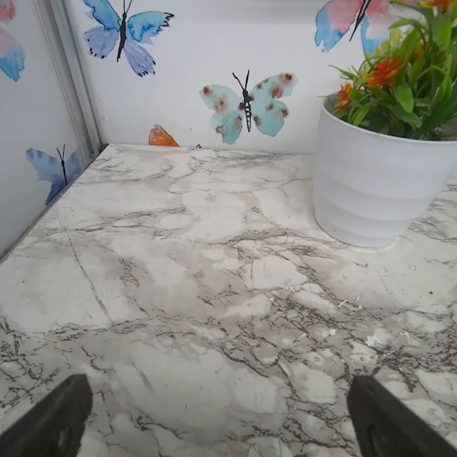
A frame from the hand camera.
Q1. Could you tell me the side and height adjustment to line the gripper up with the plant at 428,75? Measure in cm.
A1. right 15.1, up 9.4

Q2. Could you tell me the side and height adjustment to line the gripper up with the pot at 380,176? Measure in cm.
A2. right 13.3, up 2.7

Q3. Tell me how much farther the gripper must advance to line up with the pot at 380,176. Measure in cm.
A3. 15.3

